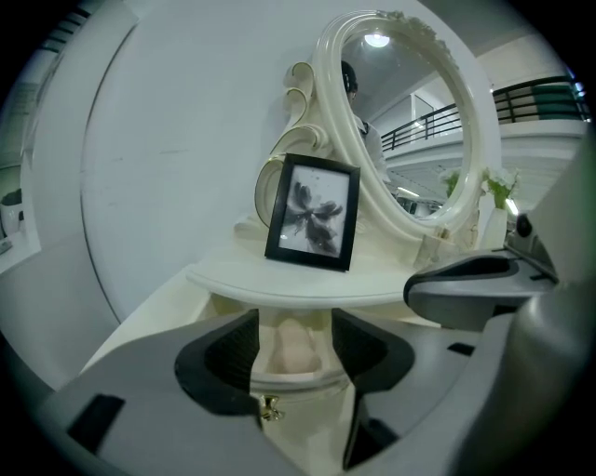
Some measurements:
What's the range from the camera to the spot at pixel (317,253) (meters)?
0.185m
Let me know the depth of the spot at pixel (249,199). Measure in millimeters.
255mm
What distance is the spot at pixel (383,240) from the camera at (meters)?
0.258m
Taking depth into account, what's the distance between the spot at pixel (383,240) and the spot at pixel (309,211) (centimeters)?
17.5cm
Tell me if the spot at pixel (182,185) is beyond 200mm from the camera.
yes
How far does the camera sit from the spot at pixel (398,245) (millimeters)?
261mm
